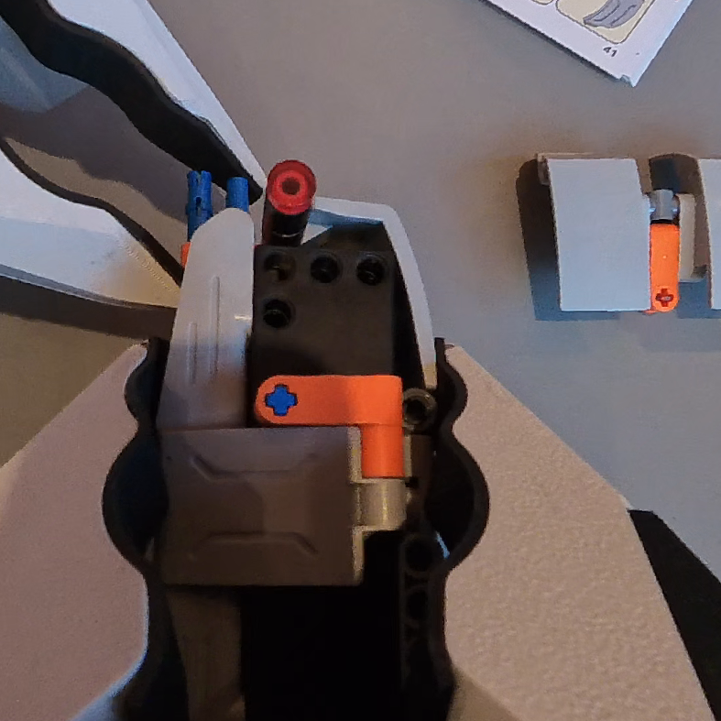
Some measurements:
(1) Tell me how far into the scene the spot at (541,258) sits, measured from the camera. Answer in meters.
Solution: 0.213 meters
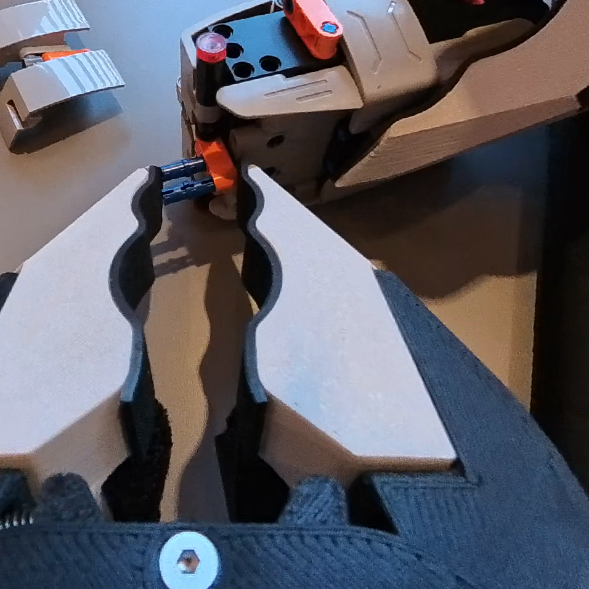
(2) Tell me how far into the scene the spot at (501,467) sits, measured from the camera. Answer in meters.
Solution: 0.072 meters
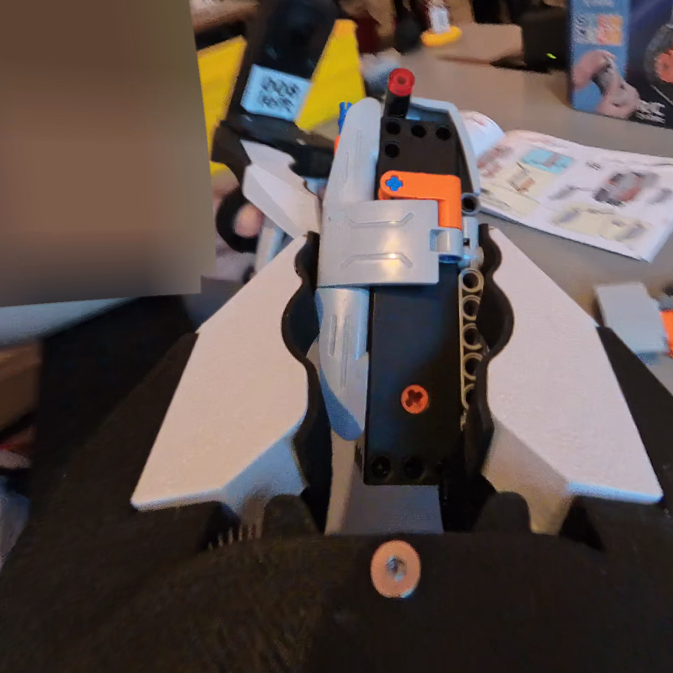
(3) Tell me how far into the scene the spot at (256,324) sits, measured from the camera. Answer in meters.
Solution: 0.098 meters
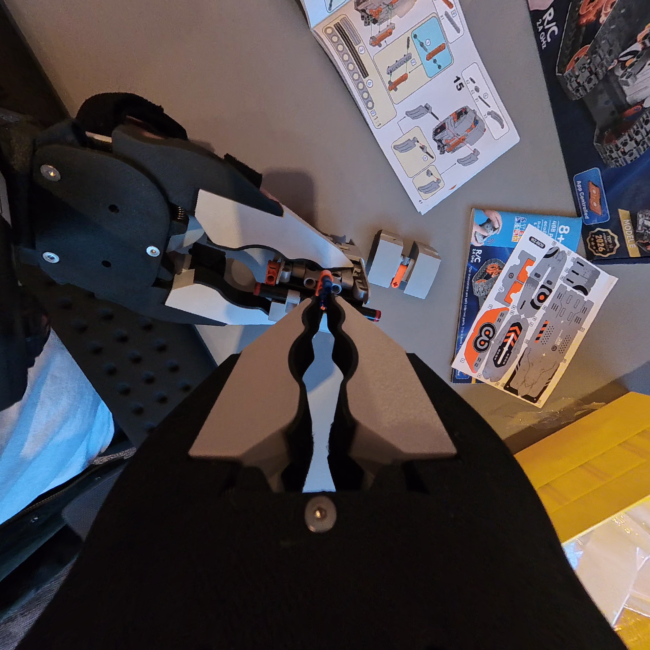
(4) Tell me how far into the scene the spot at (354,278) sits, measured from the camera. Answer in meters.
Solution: 0.182 meters
